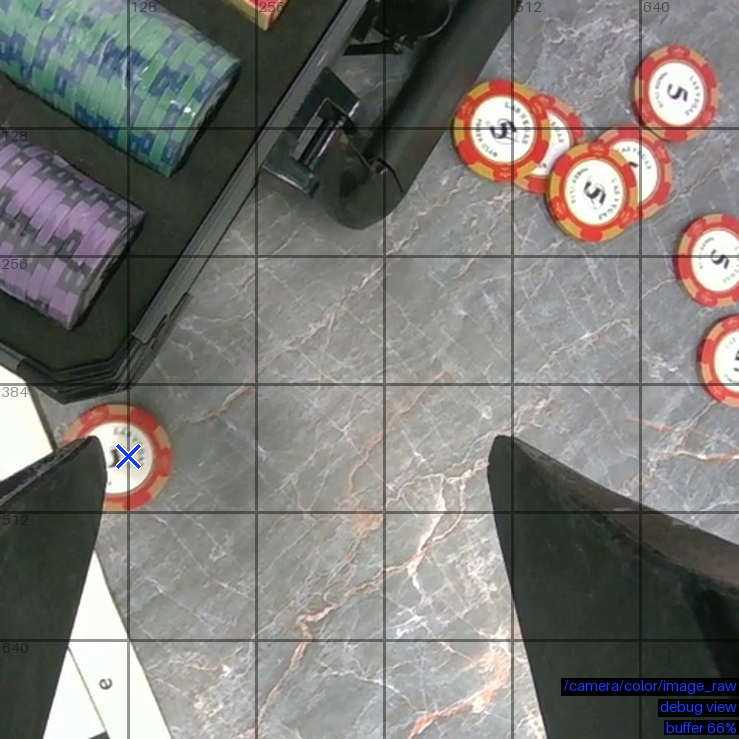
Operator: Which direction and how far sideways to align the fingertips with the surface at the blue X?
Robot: 6.2 cm left.
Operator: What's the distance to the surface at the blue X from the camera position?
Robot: 24.5 cm.
